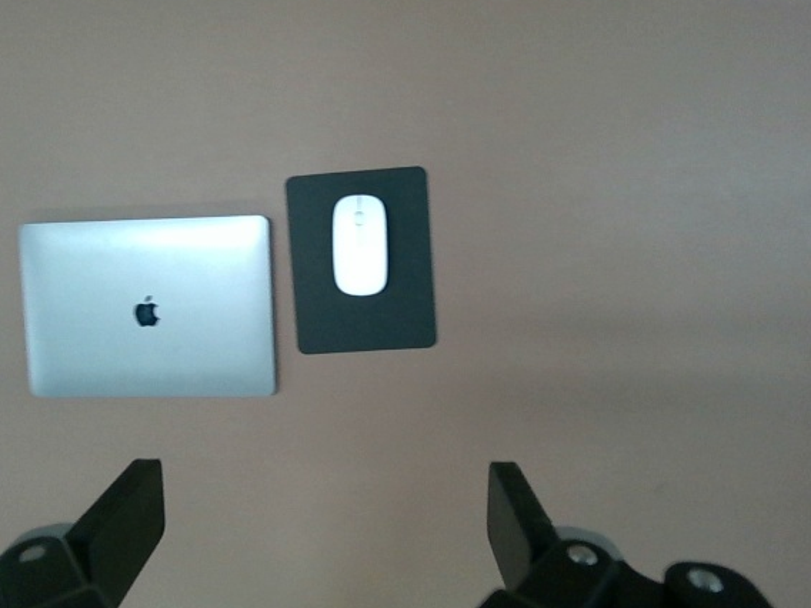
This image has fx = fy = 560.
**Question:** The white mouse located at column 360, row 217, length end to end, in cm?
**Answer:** 11.4

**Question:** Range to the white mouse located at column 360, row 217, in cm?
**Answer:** 62.2

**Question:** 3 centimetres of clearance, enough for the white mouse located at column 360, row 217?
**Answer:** no

